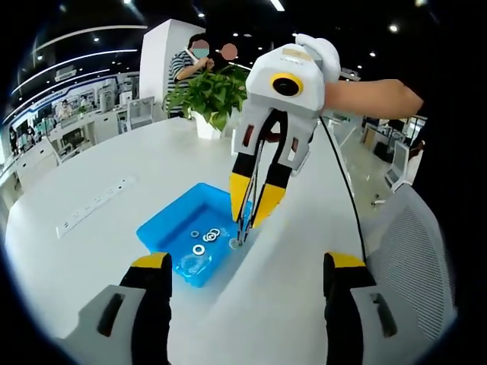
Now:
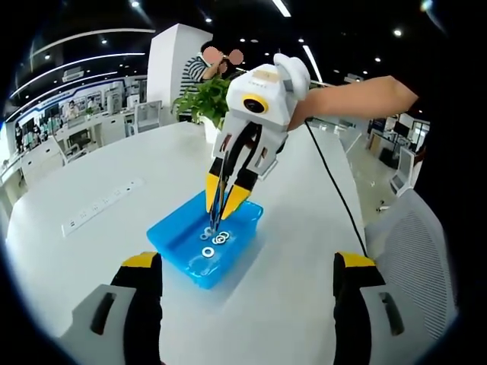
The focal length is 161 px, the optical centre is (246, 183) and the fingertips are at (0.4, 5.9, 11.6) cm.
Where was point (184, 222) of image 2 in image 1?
[174, 219]
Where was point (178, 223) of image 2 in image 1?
[168, 220]
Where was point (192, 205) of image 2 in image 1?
[182, 202]
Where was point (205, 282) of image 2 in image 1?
[196, 280]
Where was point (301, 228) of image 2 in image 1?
[296, 224]
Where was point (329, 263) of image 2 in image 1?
[321, 262]
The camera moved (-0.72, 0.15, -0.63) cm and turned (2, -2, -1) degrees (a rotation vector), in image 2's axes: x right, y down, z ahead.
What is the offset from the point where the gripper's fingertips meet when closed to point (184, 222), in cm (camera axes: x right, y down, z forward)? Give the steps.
Same point in image 1: (174, 219)
Lens distortion: small
With the camera's turn undone = (174, 219) rotated by (-2, 2, 1) degrees = (179, 223)
Disparity in x = 179 − 184 = -5 px, too small to triangulate
Depth by eye ≈ 26.9 cm
Right of the camera ≈ -11.2 cm
Down from the camera ≈ 7.0 cm
From the fingertips = (right, down, depth) − fingertips = (-11.2, 7.0, 26.9) − (0.4, 5.9, 11.6) = (-11.6, 1.1, 15.3) cm
Would the fingertips close on that exact spot? no
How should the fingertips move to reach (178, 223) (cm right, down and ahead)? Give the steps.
Same point in image 1: (168, 220)
Lens distortion: small
With the camera's turn undone = (168, 220) rotated by (-2, 2, 1) degrees = (174, 224)
Disparity in x = 174 − 178 = -4 px, too small to triangulate
Depth by eye ≈ 25.6 cm
Right of the camera ≈ -11.9 cm
Down from the camera ≈ 6.9 cm
From the fingertips = (right, down, depth) − fingertips = (-11.9, 6.9, 25.6) − (0.4, 5.9, 11.6) = (-12.3, 1.0, 14.0) cm
Would the fingertips close on that exact spot? no
